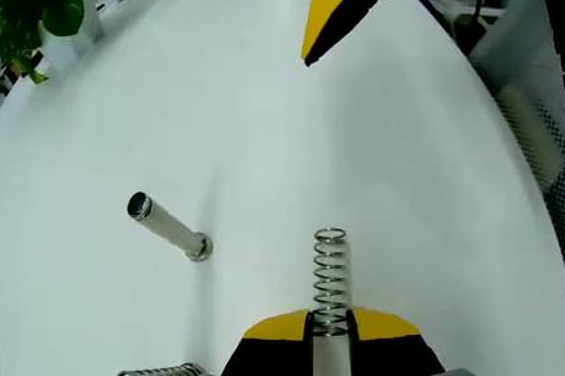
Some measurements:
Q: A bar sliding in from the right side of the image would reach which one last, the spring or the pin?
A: the pin
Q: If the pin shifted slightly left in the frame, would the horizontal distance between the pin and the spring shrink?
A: no
